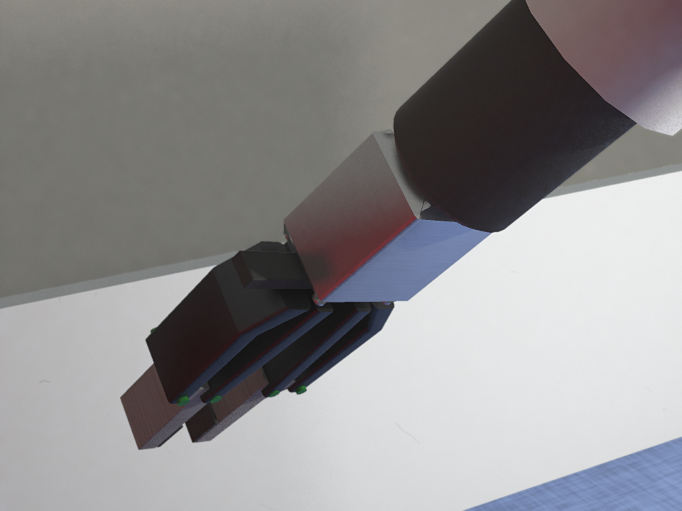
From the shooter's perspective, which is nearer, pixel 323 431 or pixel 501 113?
pixel 501 113

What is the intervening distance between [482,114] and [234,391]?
174mm

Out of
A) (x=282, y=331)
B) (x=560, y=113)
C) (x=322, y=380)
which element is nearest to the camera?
(x=560, y=113)

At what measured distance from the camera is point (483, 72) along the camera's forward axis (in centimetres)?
31.6

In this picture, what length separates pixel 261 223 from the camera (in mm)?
2622

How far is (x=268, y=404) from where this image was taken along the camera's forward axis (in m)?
0.806

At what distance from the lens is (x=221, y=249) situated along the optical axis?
8.556 feet

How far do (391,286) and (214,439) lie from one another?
448 mm

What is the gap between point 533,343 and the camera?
2.986ft

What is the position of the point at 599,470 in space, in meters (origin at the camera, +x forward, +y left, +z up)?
(0.976, -0.227, -0.189)

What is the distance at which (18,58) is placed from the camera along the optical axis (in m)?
2.335

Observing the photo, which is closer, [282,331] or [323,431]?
[282,331]

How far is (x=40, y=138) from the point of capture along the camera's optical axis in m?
2.398

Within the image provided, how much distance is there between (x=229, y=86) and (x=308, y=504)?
176.4cm

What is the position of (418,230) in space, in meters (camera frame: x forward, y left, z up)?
(0.342, -0.024, 0.008)

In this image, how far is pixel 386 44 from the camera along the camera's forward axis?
2593 millimetres

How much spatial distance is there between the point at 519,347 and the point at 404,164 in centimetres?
59.1

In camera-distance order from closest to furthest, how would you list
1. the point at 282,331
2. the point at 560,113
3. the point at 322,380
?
the point at 560,113 < the point at 282,331 < the point at 322,380

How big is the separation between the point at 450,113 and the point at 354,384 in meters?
0.533

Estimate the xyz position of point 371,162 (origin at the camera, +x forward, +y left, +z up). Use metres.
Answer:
(0.347, -0.009, 0.029)

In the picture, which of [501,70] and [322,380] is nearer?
[501,70]

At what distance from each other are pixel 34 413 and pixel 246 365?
1.230 feet

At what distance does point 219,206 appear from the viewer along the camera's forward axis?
2.576 m
